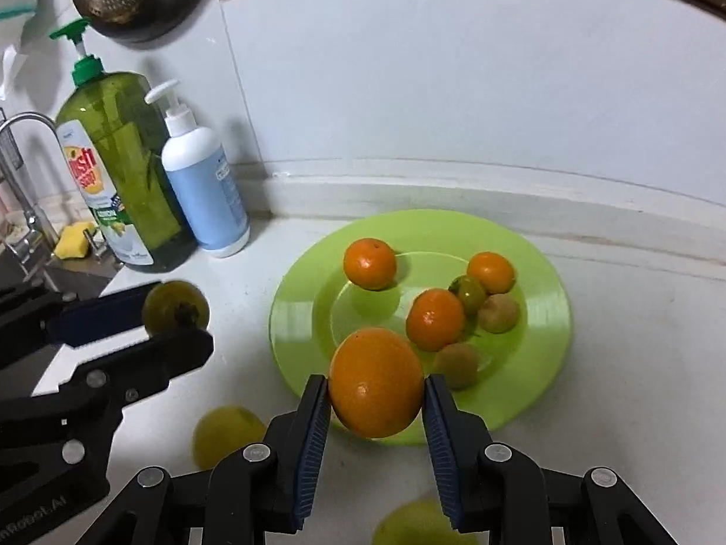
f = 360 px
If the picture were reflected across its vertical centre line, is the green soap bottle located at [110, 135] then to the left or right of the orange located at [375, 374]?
Right.
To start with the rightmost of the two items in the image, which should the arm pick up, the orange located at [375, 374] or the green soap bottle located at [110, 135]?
The orange.
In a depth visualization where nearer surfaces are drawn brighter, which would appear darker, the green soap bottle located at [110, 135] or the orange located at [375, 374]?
The green soap bottle.
